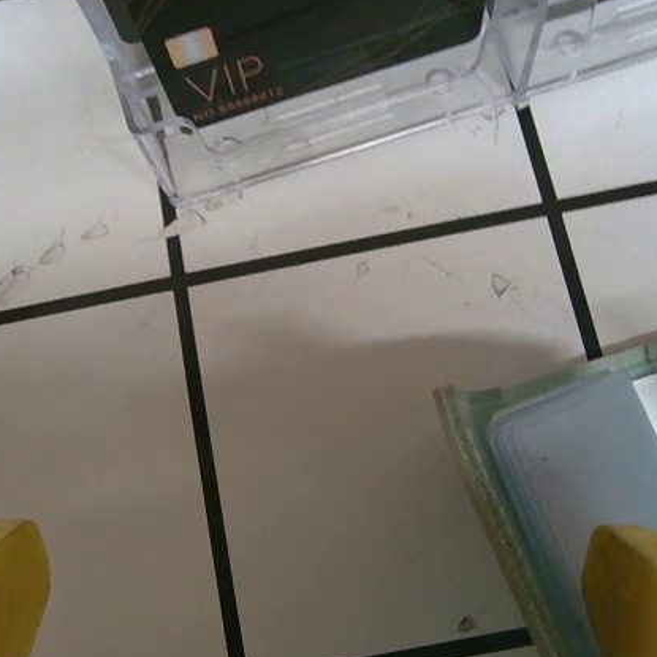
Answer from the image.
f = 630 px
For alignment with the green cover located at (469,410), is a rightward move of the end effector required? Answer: Yes
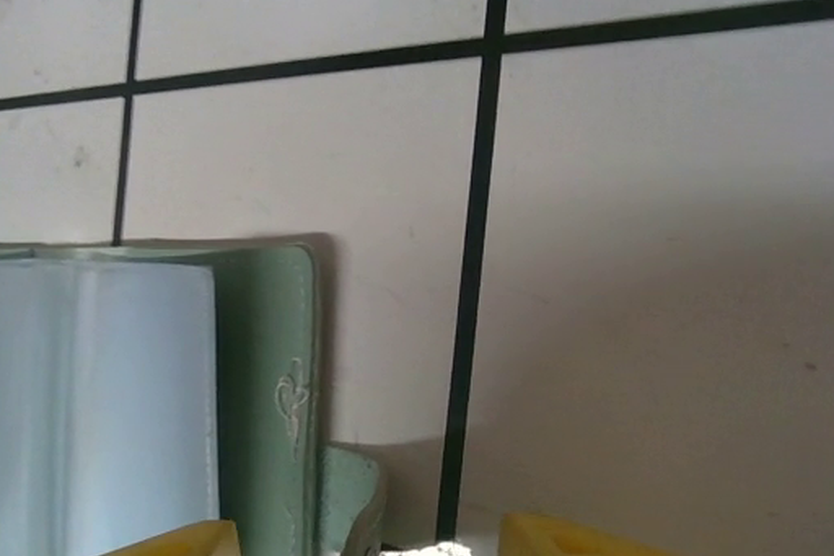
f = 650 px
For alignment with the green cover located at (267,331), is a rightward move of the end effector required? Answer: No
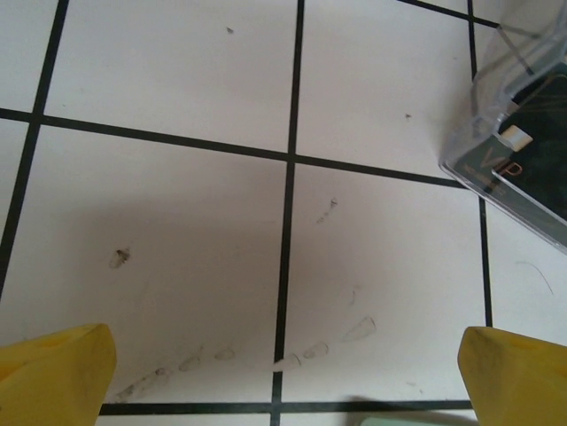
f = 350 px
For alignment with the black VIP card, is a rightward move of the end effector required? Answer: Yes
